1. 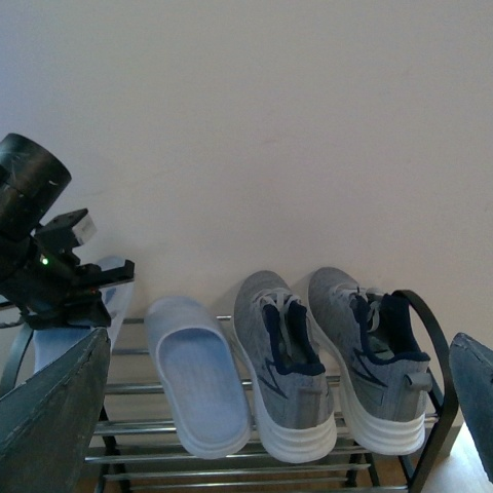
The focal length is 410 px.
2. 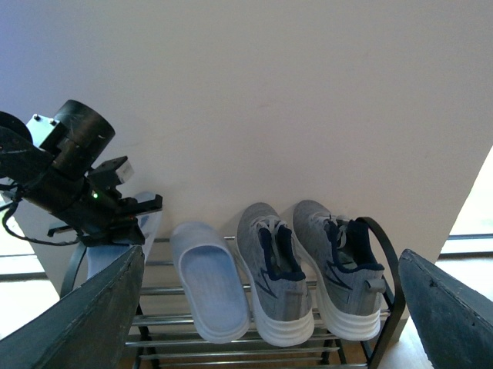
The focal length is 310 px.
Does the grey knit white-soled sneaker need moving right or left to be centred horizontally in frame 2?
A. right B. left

B

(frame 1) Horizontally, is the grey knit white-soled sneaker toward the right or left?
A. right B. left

A

